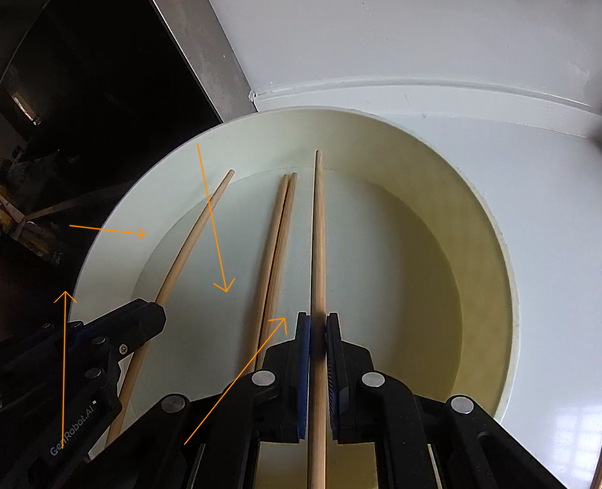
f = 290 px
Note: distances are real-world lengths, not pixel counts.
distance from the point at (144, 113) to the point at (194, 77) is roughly 3.1 inches
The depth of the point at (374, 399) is 2.7 inches.
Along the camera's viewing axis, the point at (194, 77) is 8.1 inches out.
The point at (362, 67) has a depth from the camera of 9.9 inches.
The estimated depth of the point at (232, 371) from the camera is 6.5 inches.
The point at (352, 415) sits 2.6 inches from the camera.
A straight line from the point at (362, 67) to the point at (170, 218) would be 9.5 inches long.
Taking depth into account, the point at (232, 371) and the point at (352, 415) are 4.7 inches apart.
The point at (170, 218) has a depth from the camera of 9.5 inches.
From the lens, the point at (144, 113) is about 9.5 inches away.
